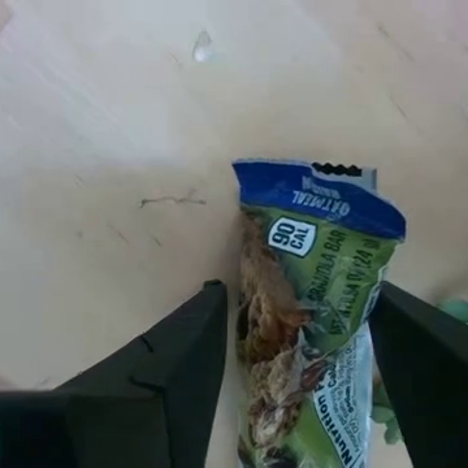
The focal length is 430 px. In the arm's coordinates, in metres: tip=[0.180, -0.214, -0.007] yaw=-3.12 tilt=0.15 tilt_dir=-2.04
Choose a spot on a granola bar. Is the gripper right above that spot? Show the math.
Granola bar: pixel (307, 299)
Going straight down, the gripper lands at: (308, 304)
Gap right in the picture ≈ -0.004 m
Gap up in the picture ≈ 0.009 m
Picture right, in the arm's axes = (cos(yaw), sin(yaw)) = (cos(-3.12), sin(-3.12)) = (-1.000, -0.022)
Picture up, in the arm's axes = (-sin(yaw), cos(yaw)) = (0.022, -1.000)
Move = gap right · picture right + gap up · picture up = -0.004 · (-1.000, -0.022) + 0.009 · (0.022, -1.000) = (0.004, -0.009) m
Target = tip + move = (0.180, -0.214) + (0.004, -0.009) = (0.184, -0.223) m
Length of the move = √(0.004² + (-0.009)²) = 0.010 m
Lined up (within 0.02 m)? 0.010 < 0.02, so yes
